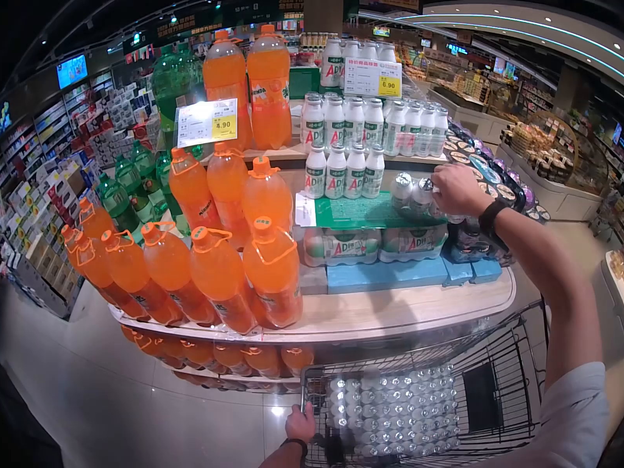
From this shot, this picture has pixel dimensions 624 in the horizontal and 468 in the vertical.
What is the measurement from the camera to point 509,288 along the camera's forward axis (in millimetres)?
614

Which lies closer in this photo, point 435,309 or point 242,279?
point 242,279

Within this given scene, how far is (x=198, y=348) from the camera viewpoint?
2.110 ft

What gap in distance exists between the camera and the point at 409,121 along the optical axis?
1.703 ft

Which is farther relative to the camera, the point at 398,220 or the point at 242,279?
the point at 398,220

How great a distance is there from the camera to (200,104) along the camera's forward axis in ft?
1.47

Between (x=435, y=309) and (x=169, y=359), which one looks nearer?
(x=435, y=309)

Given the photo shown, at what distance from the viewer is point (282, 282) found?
1.473ft

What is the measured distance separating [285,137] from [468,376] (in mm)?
1039

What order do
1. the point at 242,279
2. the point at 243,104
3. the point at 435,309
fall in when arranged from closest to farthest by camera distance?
the point at 242,279 < the point at 243,104 < the point at 435,309

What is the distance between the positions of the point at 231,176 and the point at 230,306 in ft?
0.91

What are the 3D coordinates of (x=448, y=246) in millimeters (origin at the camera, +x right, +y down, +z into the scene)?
(416, 38, 651)

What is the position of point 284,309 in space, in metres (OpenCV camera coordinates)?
(-0.062, 0.168, 0.513)

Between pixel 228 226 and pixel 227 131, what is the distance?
0.24m

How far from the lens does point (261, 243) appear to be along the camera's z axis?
379 mm

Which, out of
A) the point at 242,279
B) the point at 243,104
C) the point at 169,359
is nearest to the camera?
the point at 242,279

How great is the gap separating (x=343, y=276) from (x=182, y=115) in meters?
0.57

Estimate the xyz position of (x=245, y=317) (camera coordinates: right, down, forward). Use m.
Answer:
(-0.152, 0.187, 0.505)

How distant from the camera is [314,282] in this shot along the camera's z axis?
0.62 meters

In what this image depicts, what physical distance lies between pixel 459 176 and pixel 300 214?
0.36 metres

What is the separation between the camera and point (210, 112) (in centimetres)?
45.3

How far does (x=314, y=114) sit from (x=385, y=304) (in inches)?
20.31

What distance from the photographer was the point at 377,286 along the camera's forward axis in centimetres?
61.9
